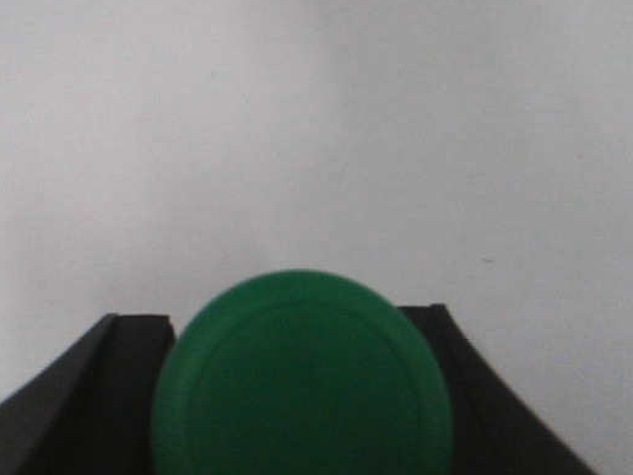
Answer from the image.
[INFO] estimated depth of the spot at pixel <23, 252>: 15.3cm.
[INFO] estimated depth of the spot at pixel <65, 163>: 15.9cm.
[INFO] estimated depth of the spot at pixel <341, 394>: 8.2cm.
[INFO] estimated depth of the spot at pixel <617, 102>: 18.1cm.
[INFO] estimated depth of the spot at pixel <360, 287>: 9.0cm.
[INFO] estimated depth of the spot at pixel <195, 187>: 16.2cm.
